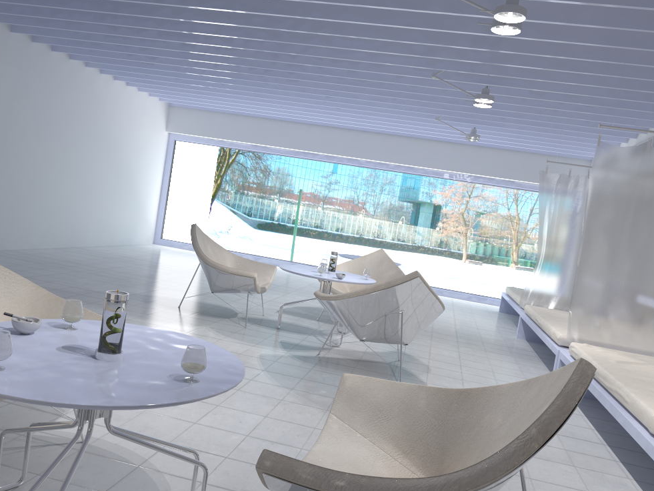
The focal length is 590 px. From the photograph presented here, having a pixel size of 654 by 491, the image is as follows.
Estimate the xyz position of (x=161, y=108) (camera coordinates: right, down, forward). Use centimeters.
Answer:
(-282, -234, 1008)

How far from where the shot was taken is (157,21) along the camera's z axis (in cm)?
543

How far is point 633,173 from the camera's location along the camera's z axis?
4.29 meters

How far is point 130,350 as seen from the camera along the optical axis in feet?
5.73

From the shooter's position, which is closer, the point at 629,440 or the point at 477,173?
the point at 629,440

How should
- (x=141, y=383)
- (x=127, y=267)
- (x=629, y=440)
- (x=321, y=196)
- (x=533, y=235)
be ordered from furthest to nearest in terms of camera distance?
(x=321, y=196)
(x=533, y=235)
(x=127, y=267)
(x=629, y=440)
(x=141, y=383)

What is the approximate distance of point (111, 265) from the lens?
7.08 meters

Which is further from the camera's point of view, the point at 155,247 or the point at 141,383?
the point at 155,247

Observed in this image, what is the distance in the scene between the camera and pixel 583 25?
3757 mm

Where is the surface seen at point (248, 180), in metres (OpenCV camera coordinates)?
(-1.59, -1.31, 11.93)

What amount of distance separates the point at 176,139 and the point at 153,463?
8.94m

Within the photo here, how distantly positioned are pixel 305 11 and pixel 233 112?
5.82m

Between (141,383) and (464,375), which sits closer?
(141,383)

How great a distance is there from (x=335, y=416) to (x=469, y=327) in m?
5.08

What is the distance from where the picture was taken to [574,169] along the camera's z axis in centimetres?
907

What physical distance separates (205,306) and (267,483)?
4217 mm

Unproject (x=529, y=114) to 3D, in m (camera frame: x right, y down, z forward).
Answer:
(2.32, -1.50, 6.82)

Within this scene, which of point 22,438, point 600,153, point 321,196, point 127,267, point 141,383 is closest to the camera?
point 141,383

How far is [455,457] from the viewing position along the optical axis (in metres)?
1.82

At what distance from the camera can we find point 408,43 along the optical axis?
500 cm

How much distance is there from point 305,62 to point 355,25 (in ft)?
4.06

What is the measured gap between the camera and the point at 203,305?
18.0ft

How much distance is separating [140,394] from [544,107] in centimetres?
572
